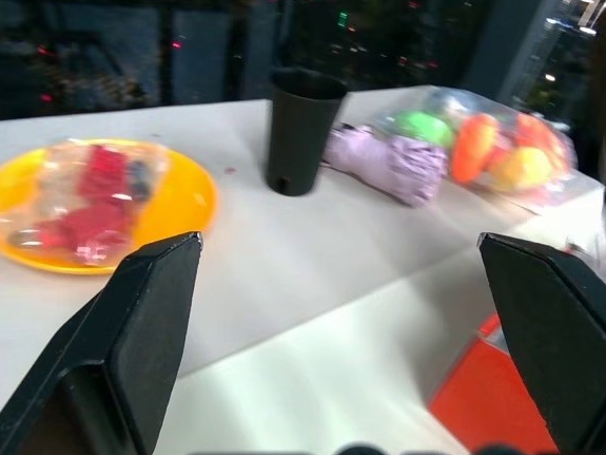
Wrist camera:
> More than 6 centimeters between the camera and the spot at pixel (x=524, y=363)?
yes
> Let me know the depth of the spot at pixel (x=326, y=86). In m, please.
about 0.435 meters
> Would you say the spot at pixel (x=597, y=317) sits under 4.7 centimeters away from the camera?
no
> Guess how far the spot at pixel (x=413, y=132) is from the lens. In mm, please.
about 557 millimeters
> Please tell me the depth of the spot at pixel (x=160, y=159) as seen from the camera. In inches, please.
about 16.1 inches
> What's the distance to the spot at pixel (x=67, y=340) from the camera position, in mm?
about 63 millimeters
